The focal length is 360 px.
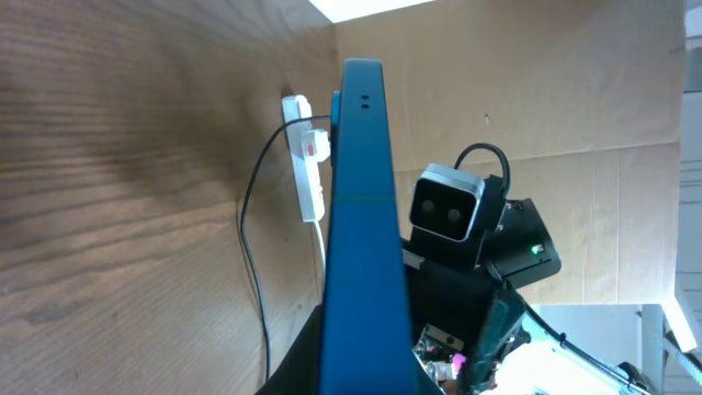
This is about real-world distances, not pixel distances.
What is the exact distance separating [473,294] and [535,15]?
811mm

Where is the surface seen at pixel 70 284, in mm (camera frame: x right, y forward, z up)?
(-173, 215, -53)

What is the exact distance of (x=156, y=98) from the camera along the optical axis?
0.299 m

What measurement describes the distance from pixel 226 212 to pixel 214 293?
8.6 cm

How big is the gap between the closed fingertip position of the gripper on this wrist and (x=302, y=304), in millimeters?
494

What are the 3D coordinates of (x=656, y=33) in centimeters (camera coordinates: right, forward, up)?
(65.4, 76.4, 35.6)

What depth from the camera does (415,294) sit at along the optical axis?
258mm

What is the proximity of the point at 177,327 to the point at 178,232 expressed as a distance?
8.0cm

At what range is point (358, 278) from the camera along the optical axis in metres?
0.066

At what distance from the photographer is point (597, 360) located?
37.5 centimetres

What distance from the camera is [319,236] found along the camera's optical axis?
2.077 feet

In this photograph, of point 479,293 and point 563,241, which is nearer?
point 479,293

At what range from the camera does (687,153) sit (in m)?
2.907

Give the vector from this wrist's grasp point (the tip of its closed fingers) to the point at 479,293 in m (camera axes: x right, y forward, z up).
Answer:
(0.087, 0.147, -0.031)

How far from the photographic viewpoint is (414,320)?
0.856 feet

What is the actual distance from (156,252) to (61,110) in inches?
4.72

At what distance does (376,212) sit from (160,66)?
0.310 m

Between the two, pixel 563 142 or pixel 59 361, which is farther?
pixel 563 142

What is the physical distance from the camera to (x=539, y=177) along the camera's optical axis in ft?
2.917

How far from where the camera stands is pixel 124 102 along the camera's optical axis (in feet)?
0.874

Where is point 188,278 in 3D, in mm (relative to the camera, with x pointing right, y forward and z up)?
(-148, 316, -71)

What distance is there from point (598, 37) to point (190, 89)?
871mm

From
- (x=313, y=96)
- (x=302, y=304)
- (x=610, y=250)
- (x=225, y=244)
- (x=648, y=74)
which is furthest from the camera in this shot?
(x=610, y=250)

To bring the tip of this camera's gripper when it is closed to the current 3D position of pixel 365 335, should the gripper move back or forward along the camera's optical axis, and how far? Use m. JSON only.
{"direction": "back", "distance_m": 0.037}

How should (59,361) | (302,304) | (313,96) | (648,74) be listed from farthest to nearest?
(648,74) > (313,96) > (302,304) > (59,361)

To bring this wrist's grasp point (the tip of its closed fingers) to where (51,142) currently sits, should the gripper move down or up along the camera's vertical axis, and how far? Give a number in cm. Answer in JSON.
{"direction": "up", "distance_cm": 6.7}

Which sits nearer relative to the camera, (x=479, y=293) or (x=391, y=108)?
(x=479, y=293)
